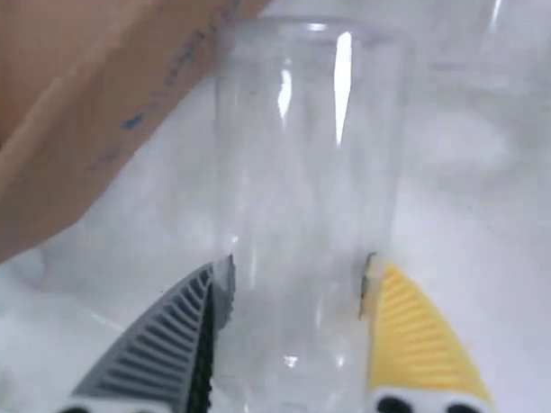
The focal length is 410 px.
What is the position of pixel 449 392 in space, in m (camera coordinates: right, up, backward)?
(0.036, -0.039, -0.086)

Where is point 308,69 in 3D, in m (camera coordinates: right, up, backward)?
(0.009, 0.037, -0.112)

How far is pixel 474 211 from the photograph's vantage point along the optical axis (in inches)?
4.42

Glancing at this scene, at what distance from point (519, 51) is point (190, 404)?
0.11 metres

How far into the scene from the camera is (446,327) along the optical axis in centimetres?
10.5

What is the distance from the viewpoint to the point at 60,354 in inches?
5.50

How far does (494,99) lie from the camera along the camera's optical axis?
0.336 feet

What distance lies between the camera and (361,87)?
0.11m

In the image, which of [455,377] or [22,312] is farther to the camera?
[22,312]

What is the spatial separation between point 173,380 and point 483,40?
107mm

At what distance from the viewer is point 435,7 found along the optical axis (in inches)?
3.78

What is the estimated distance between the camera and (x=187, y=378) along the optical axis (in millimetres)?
93

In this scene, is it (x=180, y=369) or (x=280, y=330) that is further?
(x=280, y=330)

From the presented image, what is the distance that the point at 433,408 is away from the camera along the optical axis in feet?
0.27

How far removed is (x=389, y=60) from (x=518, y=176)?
45 millimetres

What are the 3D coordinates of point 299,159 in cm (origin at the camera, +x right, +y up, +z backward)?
(0.7, 1.4, -12.0)

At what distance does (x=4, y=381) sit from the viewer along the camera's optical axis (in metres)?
0.14

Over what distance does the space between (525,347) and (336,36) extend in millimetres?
107

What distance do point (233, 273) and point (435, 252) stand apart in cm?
6.0
